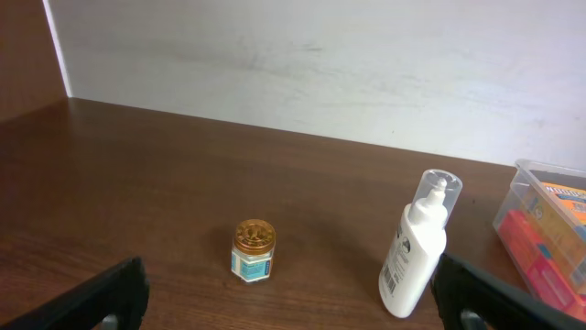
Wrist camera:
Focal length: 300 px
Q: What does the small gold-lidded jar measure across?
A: 3.7cm
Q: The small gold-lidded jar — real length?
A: 6.0cm
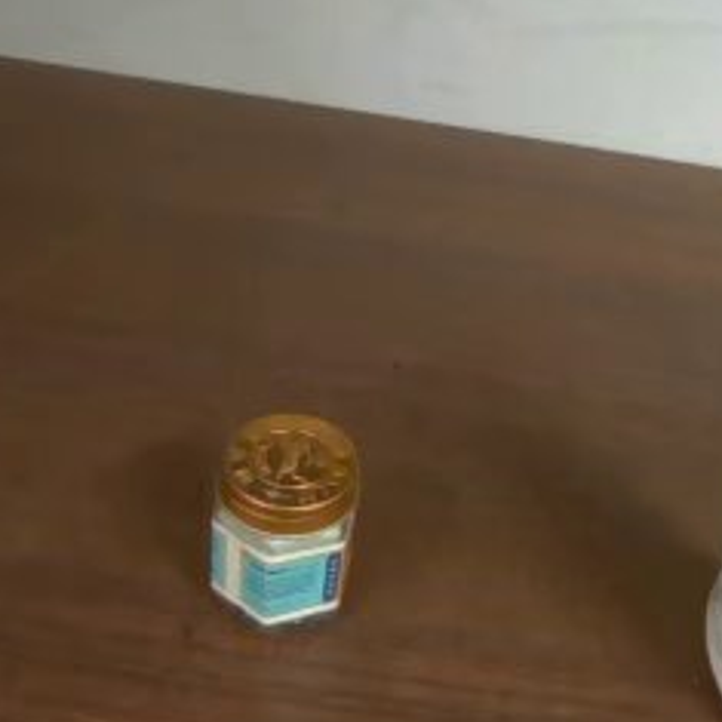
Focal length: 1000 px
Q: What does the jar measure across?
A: 3.8cm
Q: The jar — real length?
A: 6.0cm
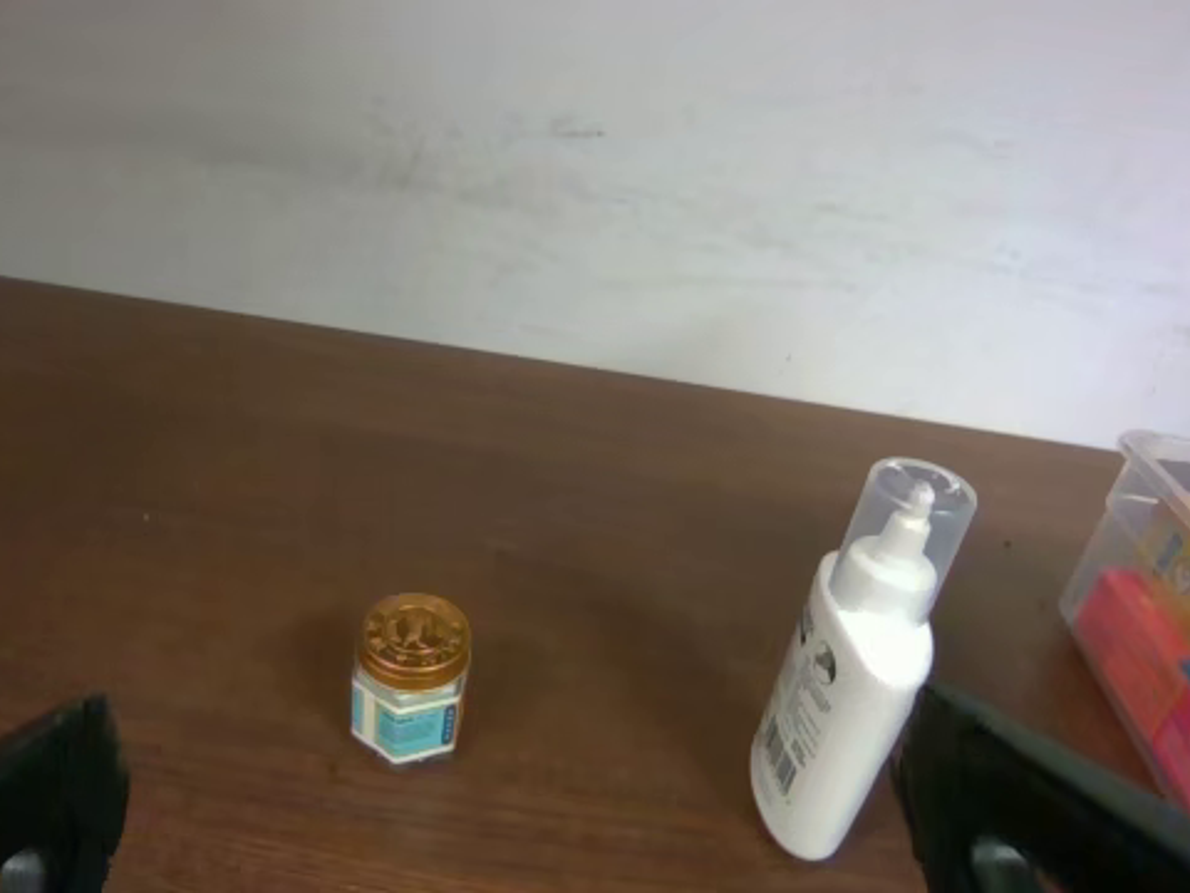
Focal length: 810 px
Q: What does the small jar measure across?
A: 3.8cm
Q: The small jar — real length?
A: 6.0cm
